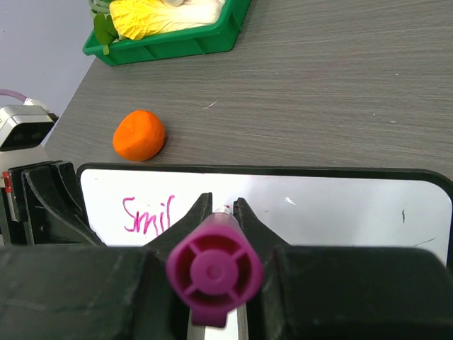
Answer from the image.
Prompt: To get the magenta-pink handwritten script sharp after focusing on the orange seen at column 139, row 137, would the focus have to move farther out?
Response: no

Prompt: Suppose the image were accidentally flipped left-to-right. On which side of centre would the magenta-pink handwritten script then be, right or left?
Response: right

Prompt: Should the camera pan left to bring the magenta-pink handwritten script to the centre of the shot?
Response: yes

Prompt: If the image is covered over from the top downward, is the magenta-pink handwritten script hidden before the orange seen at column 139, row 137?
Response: no

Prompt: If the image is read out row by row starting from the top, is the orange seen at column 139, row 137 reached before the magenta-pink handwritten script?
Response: yes

